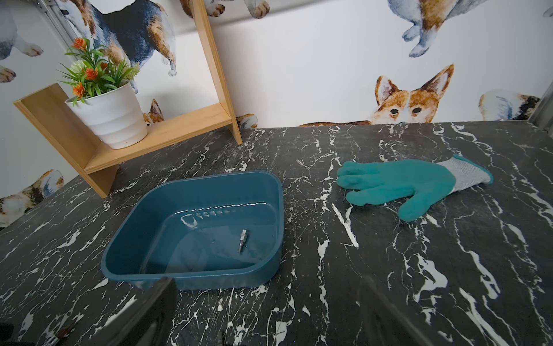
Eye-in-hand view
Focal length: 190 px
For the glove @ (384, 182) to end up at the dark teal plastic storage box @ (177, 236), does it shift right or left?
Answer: left
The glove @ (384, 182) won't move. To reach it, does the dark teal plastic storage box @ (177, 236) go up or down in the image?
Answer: up
